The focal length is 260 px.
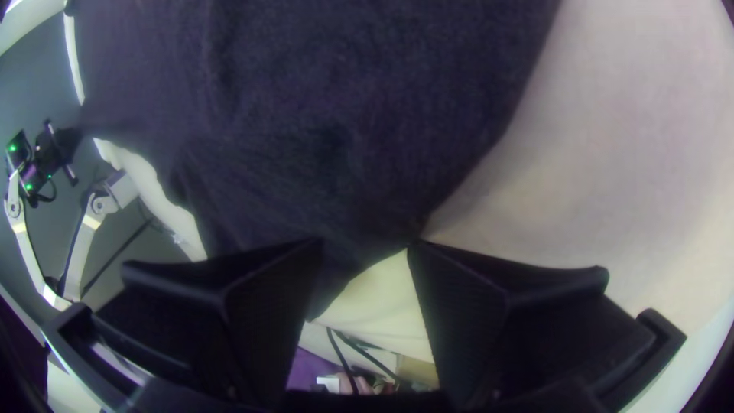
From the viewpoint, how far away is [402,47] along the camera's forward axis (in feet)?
0.200

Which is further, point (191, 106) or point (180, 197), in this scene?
point (180, 197)

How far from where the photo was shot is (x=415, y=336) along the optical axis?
0.610 feet

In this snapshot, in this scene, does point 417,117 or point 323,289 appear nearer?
point 417,117

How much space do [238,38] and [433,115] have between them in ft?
0.241

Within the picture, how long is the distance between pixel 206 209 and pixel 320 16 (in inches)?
6.17

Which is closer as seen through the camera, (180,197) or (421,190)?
(421,190)

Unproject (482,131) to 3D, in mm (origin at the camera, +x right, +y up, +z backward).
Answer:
(31, 12, -66)

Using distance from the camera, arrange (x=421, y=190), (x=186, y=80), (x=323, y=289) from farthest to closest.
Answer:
(x=323, y=289) → (x=186, y=80) → (x=421, y=190)

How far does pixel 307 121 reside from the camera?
0.280ft

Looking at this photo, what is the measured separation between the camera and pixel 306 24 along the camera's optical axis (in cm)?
6.6

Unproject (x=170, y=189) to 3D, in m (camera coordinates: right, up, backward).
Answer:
(-0.162, -0.011, -0.172)

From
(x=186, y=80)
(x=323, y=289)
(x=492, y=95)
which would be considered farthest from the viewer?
(x=323, y=289)

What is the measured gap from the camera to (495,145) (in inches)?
2.87

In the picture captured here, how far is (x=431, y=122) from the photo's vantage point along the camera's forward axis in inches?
2.72

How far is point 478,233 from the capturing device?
96 millimetres

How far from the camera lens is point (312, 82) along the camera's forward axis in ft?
0.253

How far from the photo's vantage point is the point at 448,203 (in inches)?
3.69

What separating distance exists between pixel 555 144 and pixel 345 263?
0.345 ft

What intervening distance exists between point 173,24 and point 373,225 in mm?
144

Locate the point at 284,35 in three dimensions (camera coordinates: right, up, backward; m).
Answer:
(-0.026, 0.044, -0.071)

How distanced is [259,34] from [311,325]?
33.0 cm

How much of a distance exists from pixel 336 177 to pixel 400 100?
3.8 centimetres
